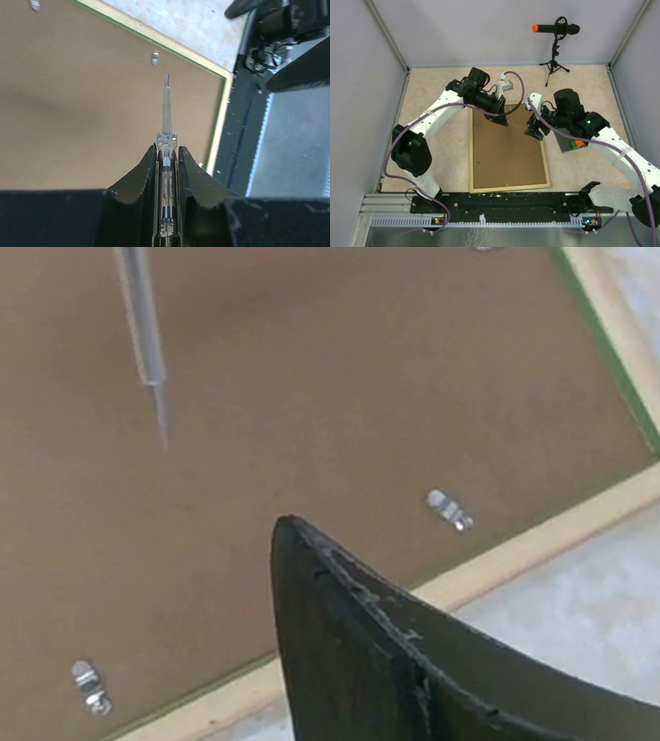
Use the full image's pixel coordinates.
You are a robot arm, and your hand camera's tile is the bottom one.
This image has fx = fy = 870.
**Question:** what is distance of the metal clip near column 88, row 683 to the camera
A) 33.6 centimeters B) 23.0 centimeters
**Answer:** A) 33.6 centimeters

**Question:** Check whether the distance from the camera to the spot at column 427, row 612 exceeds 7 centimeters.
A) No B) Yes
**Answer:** B) Yes

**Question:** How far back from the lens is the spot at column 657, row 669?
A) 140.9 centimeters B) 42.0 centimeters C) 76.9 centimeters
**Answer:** B) 42.0 centimeters

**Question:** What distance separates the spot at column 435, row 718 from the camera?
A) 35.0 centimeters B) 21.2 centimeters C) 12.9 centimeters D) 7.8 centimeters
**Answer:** D) 7.8 centimeters

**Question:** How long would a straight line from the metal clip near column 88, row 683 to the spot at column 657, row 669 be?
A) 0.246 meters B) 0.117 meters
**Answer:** A) 0.246 meters

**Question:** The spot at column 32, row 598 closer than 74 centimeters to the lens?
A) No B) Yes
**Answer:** B) Yes

